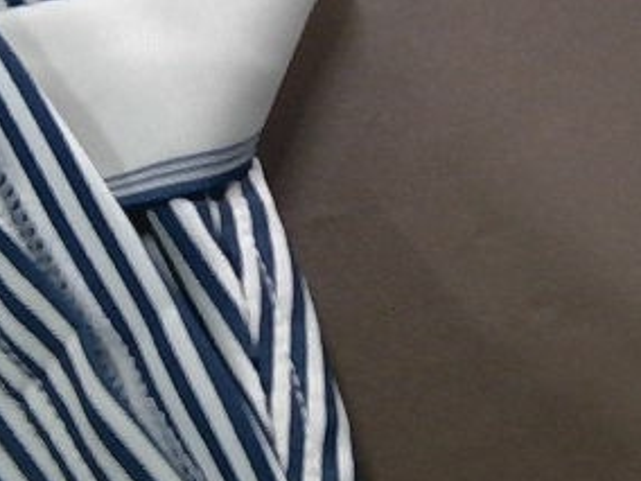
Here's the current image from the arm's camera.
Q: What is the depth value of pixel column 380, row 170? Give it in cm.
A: approx. 19.6 centimetres
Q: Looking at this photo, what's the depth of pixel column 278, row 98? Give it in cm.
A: approx. 19.8 centimetres
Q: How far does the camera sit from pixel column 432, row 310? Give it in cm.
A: approx. 19.4 centimetres
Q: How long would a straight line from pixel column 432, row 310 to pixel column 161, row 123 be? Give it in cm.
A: approx. 6.0 centimetres
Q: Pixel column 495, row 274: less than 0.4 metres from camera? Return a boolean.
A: true
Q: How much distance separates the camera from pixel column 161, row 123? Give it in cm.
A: approx. 18.8 centimetres
